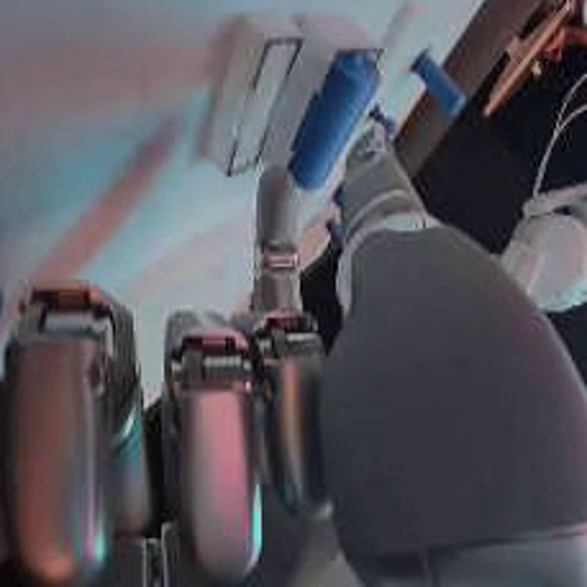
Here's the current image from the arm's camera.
How far away does the surface at (160, 255) sit from the point where this was shot? Use a full sentence.
The distance between the lens and the surface at (160, 255) is 163 millimetres.
Tell me the distance from the viewpoint to the surface at (78, 180). Use a full sentence.
The surface at (78, 180) lies at roughly 98 millimetres from the camera.
How far is the surface at (306, 139) from the surface at (234, 216)? Use a full sentence.
The direct distance between the surface at (306, 139) and the surface at (234, 216) works out to 65 millimetres.
Give the range difference of the surface at (234, 216) relative to the surface at (275, 11). Use a full sentence.
The front-to-back separation from the surface at (275, 11) back to the surface at (234, 216) is 90 millimetres.
Compute the depth of the surface at (249, 78) in camera coordinates. Use a full sentence.
The z-distance from the camera to the surface at (249, 78) is 113 millimetres.
depth from camera for the surface at (306, 139)
Use a full sentence.
The camera sees the surface at (306, 139) at a depth of 150 millimetres.
How far off is the surface at (111, 67) from whoever took this picture? Use a full sentence.
The estimated depth of the surface at (111, 67) from the camera is 81 millimetres.
How much distance lies between the surface at (275, 11) and the surface at (78, 180), point to point? Use a full sentence.
The estimated distance from the surface at (78, 180) to the surface at (275, 11) is 81 millimetres.
